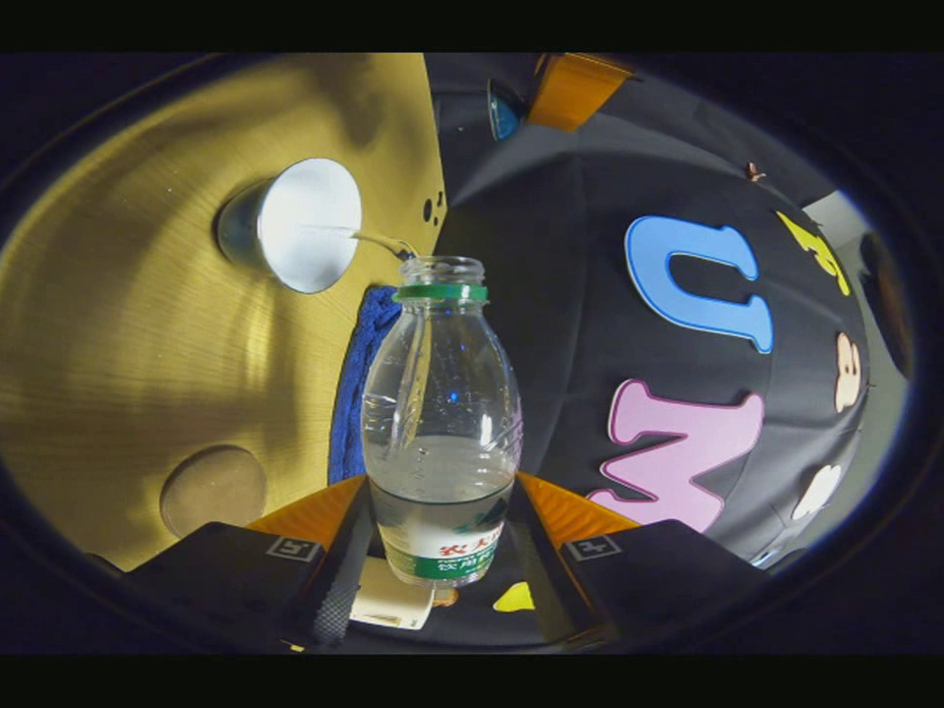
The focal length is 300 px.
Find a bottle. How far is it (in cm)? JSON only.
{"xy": [442, 406], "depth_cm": 10.1}
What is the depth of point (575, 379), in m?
0.47
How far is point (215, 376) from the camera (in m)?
0.12
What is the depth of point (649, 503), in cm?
37.5
